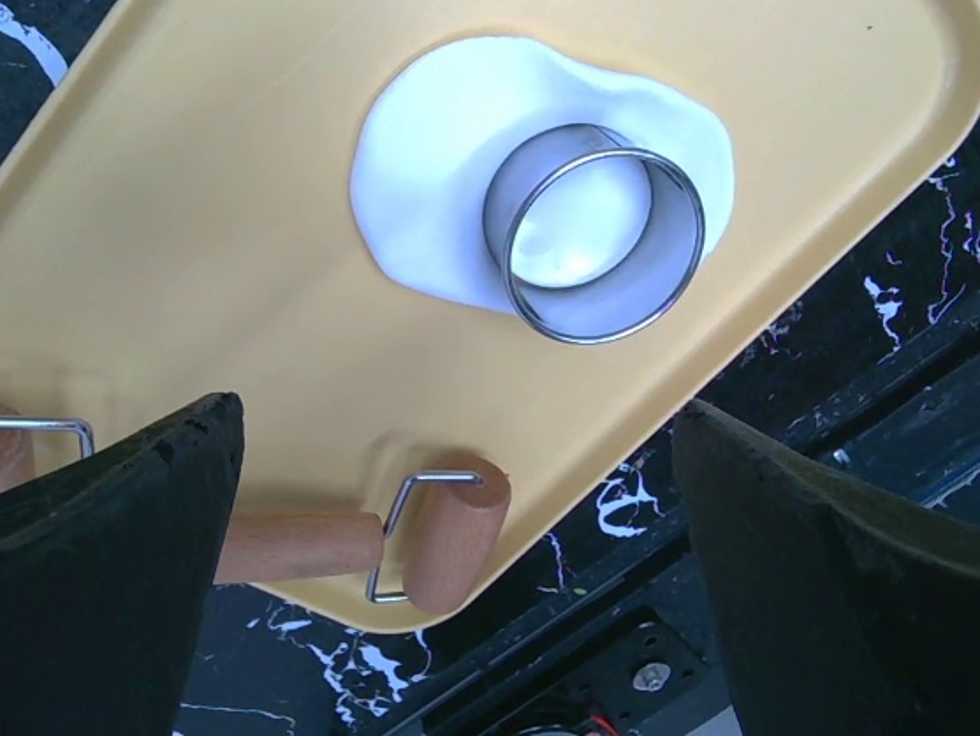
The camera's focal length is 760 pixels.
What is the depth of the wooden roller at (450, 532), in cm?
26.8
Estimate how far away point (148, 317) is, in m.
0.230
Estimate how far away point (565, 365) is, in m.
0.276
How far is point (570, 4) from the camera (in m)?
0.214
